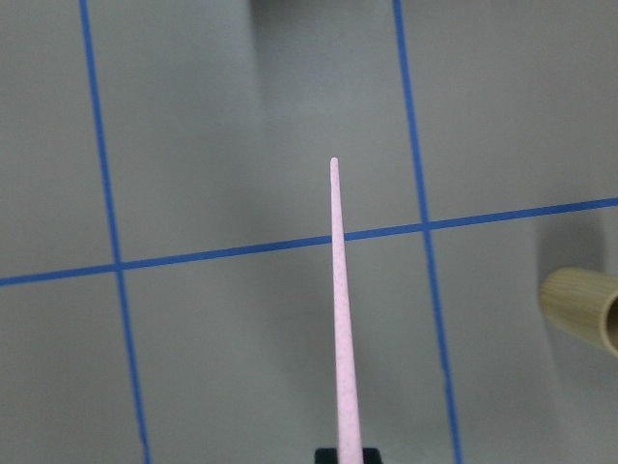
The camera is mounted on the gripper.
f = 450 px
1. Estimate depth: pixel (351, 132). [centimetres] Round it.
56cm
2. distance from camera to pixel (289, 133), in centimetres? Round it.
57cm
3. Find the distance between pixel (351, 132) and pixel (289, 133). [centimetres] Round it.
8cm
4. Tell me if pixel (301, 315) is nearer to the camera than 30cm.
no
